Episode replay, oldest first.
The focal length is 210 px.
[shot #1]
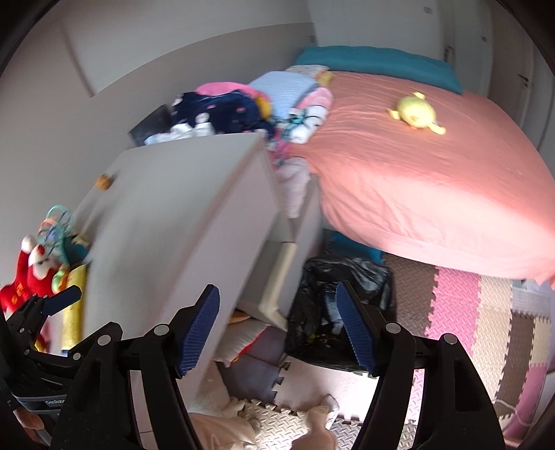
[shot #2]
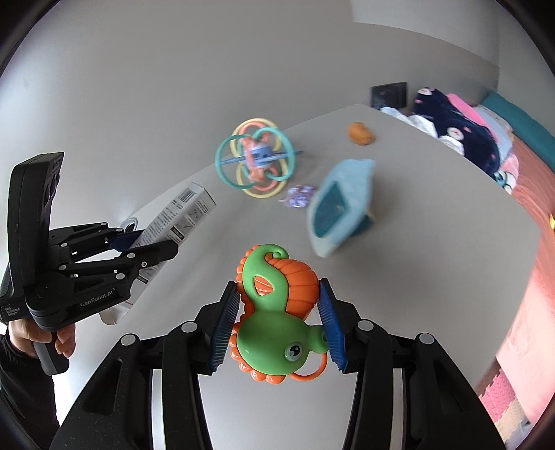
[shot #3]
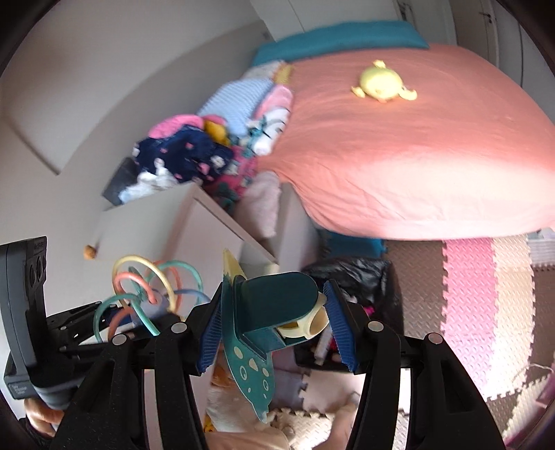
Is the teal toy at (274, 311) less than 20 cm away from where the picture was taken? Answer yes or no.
Yes.

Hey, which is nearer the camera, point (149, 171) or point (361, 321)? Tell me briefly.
Point (361, 321) is closest.

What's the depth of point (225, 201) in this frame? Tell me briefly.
About 59.7 cm.

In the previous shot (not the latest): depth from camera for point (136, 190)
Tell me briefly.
Point (136, 190) sits about 32.5 cm away.

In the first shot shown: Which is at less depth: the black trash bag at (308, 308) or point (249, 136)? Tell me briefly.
It looks like point (249, 136) is nearer.

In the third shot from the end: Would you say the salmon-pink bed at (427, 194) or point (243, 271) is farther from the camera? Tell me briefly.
The salmon-pink bed at (427, 194) is further.

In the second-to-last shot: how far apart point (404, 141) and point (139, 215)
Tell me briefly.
Estimated: 50.7 cm.

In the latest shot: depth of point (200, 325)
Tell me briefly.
Point (200, 325) sits about 7.9 cm away.

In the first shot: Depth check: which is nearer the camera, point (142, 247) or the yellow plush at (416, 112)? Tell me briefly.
I'd say point (142, 247).

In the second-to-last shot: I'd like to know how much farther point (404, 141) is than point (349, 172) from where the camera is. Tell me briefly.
The gap is 12.6 cm.

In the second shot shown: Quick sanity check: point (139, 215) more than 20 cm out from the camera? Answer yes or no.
Yes.

